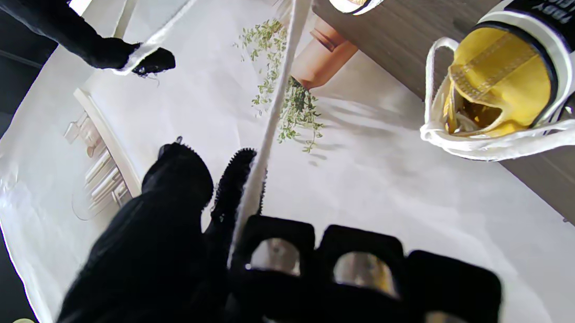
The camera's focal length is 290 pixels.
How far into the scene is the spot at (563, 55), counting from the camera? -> 15.0 centimetres
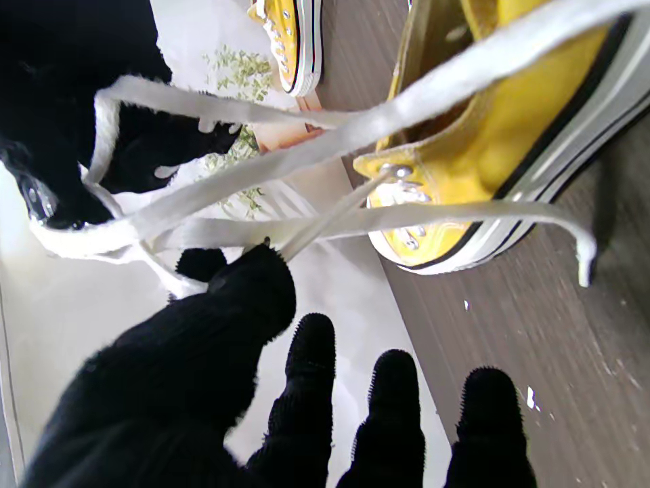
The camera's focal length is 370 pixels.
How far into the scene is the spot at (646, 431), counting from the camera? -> 14.1 centimetres
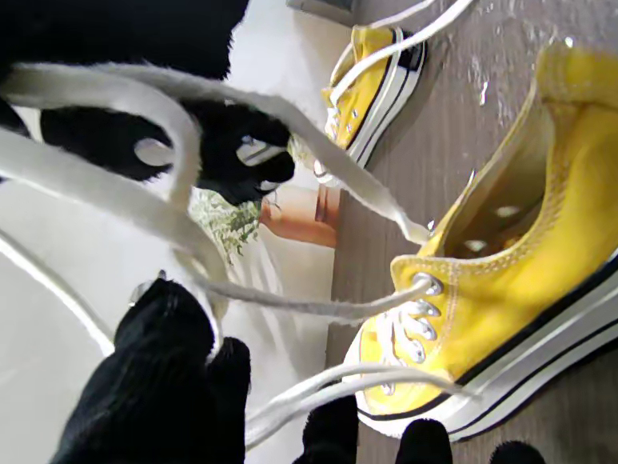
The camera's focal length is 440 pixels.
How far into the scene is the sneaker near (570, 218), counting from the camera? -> 11.0 centimetres
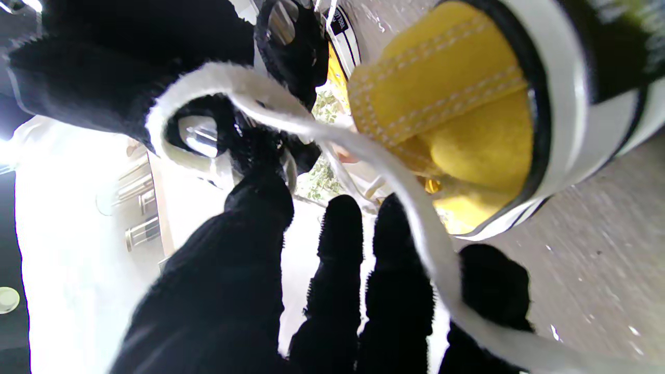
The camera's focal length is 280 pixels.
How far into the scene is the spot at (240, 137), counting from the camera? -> 10.2 centimetres
